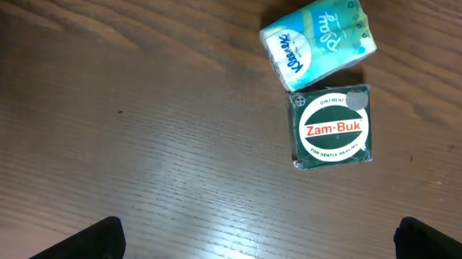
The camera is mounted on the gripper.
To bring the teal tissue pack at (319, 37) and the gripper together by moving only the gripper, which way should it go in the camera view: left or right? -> right
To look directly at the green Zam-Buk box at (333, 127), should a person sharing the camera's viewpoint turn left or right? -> right
